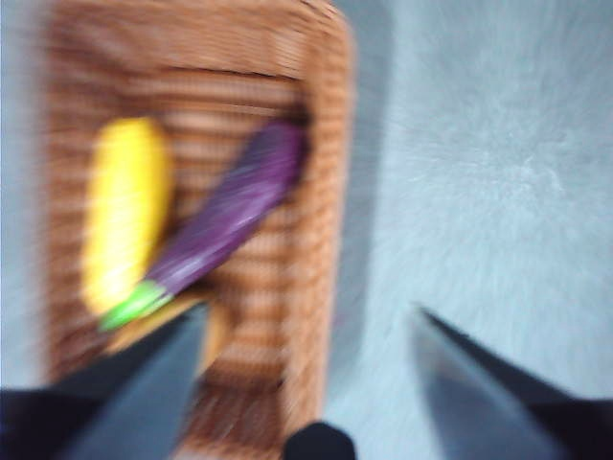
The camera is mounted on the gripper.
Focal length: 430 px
Operator: How far must the jaws travel forward to reach the level of the brown woven wicker basket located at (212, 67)? Tell me briefly.
Robot: About 7.6 in.
Operator: In the end effector's frame, what displacement reaches the purple eggplant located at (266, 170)? Reply in plain English.
Robot: To get to the purple eggplant: 1.1 in left, 0.5 in up and 5.3 in forward.
Operator: In the photo, does the brown woven wicker basket appear to the left of the hand? True or false?
Robot: True.
Operator: From the camera's perspective on the wrist, up or down to point at the brown woven wicker basket? Answer in a sentence.
Robot: Move up in the image.
